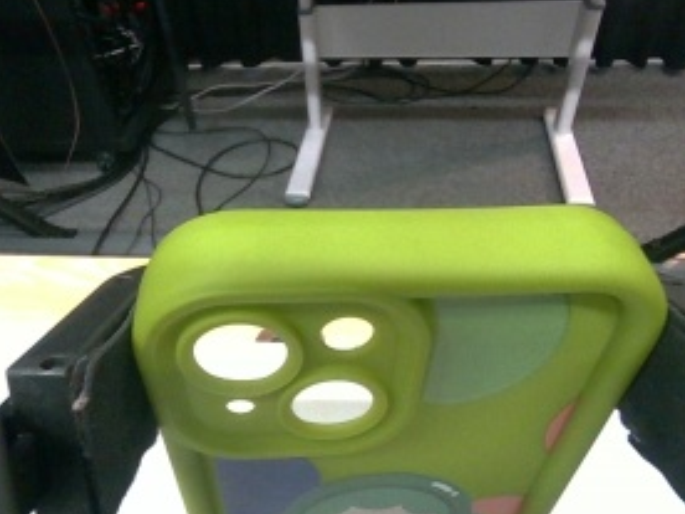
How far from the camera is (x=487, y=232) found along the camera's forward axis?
7.1cm

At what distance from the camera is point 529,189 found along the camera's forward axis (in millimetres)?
1507

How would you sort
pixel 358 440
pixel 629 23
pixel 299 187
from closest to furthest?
1. pixel 358 440
2. pixel 299 187
3. pixel 629 23

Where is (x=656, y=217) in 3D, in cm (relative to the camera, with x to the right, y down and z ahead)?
(81.8, -10.3, 141.9)

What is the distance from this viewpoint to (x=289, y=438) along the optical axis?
8.4 cm

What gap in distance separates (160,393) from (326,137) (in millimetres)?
1704

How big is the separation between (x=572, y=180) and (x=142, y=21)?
1424 millimetres

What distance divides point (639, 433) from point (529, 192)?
1506mm

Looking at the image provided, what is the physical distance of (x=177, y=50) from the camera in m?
1.438

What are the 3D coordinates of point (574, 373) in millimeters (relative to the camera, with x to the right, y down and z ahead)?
(35, 18, 81)

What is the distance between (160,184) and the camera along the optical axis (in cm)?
159.8

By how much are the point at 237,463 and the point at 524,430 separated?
0.048 meters

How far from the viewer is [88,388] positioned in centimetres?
6.4

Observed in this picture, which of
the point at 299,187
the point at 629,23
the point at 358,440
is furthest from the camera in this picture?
the point at 629,23

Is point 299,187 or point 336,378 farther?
point 299,187

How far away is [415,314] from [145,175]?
1.700 meters

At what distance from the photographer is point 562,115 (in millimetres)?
1575

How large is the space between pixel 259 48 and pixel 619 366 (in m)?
2.183

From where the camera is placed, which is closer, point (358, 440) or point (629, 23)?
point (358, 440)

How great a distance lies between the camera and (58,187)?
1510mm

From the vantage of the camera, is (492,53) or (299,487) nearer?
(299,487)

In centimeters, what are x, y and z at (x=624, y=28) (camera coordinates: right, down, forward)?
(98.8, -80.2, 191.3)

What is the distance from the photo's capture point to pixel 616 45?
1.956 m
